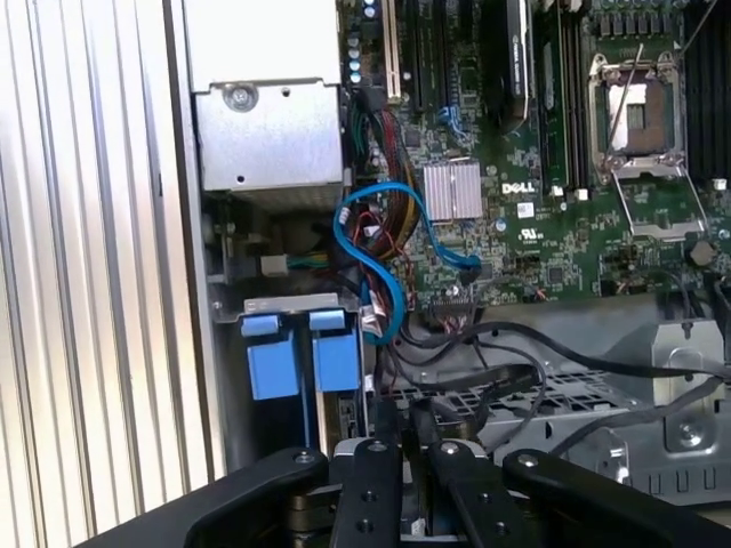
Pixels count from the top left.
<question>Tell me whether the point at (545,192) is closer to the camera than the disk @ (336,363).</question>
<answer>No.</answer>
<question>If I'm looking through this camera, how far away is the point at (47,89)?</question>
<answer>Roughly 34.4 centimeters.</answer>
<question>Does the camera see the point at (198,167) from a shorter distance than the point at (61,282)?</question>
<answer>Yes.</answer>
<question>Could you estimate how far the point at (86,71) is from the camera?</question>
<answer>Roughly 34.6 centimeters.</answer>
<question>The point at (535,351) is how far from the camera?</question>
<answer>Roughly 37.6 centimeters.</answer>
